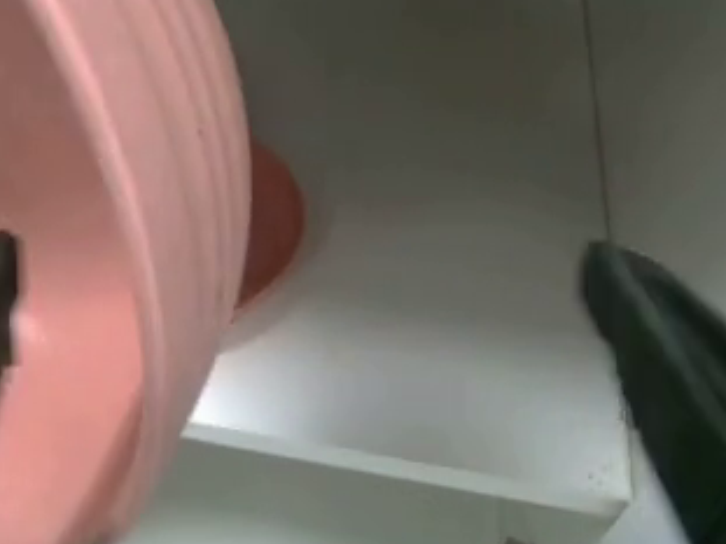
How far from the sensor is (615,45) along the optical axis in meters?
0.471

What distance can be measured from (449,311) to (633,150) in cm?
12.2

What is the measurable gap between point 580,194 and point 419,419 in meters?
0.171

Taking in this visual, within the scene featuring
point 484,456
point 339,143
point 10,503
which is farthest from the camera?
point 339,143

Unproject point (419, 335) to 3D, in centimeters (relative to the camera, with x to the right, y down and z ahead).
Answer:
(2.7, 3.1, 39.1)

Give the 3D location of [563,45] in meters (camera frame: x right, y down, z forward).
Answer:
(0.130, -0.150, 0.530)

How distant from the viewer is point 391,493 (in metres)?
0.609

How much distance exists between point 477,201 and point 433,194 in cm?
2.5

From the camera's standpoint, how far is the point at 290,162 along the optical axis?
1.519ft

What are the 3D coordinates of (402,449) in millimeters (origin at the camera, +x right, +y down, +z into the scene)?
(17, 80, 348)

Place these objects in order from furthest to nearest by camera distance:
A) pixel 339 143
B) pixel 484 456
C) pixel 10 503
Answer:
pixel 339 143, pixel 484 456, pixel 10 503

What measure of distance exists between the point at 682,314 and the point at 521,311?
294 millimetres

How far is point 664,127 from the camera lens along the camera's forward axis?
36.8cm

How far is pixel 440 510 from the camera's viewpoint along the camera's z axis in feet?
1.979

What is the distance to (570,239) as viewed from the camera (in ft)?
1.405

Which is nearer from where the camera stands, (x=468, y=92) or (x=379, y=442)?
(x=379, y=442)

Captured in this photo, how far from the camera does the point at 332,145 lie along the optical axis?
47.4cm

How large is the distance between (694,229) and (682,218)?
16 millimetres

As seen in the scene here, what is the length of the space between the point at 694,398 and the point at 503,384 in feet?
0.919

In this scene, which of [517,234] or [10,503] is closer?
[10,503]

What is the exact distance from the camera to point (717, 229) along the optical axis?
29.6cm

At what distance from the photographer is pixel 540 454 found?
0.350 meters
